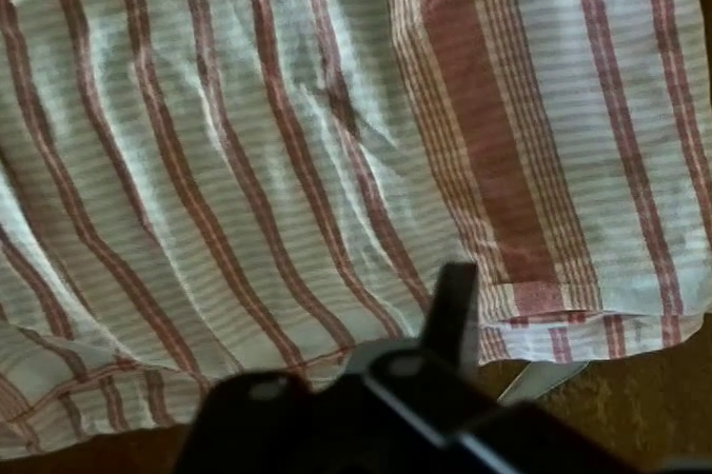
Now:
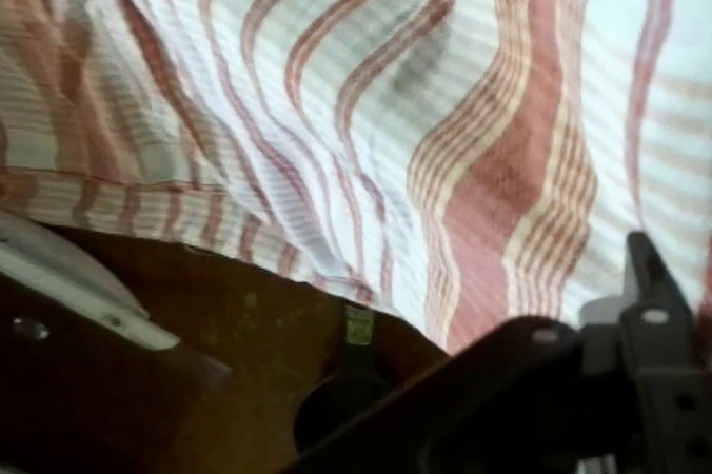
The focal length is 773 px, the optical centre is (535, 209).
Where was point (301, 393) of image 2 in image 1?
out of view
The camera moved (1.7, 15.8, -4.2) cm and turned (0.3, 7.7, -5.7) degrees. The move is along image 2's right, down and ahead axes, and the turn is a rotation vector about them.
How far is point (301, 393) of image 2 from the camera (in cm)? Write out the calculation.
Match in image 1: out of view, so can't triangulate
Estimated depth ≈ 54.1 cm
